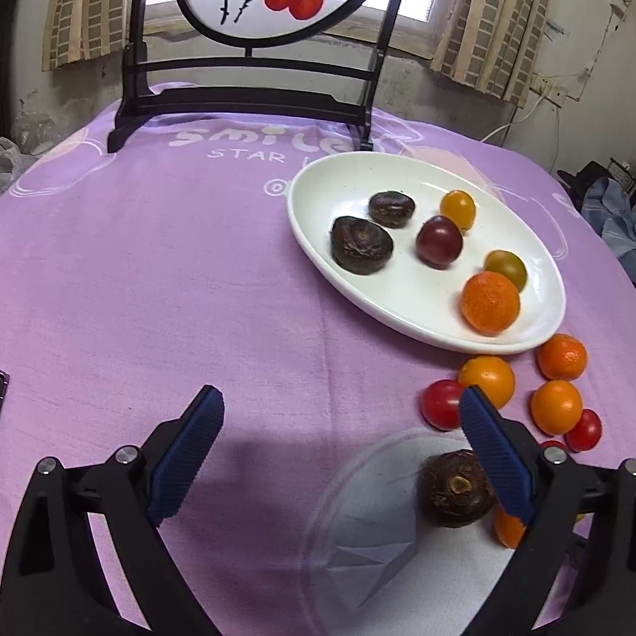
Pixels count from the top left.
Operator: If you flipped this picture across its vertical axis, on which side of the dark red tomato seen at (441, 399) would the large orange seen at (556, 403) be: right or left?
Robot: left
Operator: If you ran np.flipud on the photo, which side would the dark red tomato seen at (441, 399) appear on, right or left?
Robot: right
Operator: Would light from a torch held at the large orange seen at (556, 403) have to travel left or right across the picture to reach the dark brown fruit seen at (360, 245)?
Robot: left
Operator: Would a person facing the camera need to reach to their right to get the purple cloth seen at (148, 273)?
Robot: yes
